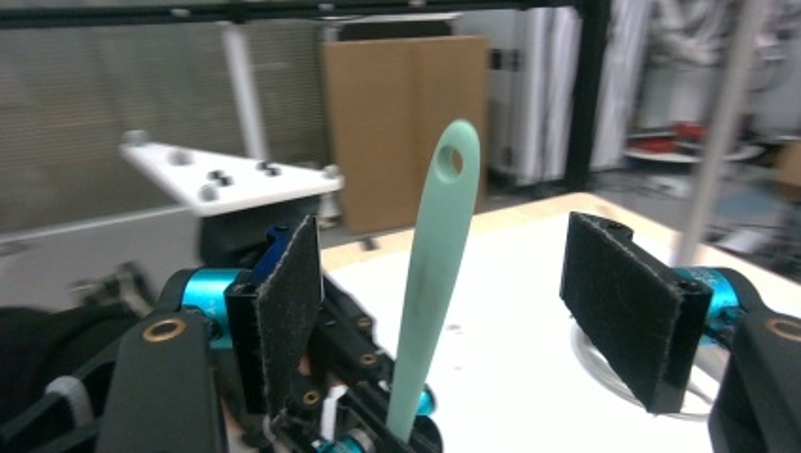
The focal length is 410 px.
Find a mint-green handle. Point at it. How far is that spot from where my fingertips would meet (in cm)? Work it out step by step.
Where the fingertips would meet: pixel (433, 249), depth ≈ 11.2 cm
Mint-green handle: pixel (424, 310), depth ≈ 11.4 cm
Ahead = object depth − fingertip depth = 11.4 − 11.2 = 0.2 cm
Right of the fingertips ≈ -0.2 cm
Down from the fingertips ≈ 1.7 cm
Distance = √(ahead² + right² + down²) = √(0.2² + (-0.2)² + 1.7²) = 1.7 cm
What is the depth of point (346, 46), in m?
1.662
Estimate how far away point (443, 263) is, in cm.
10.5
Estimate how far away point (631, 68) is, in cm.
225.0
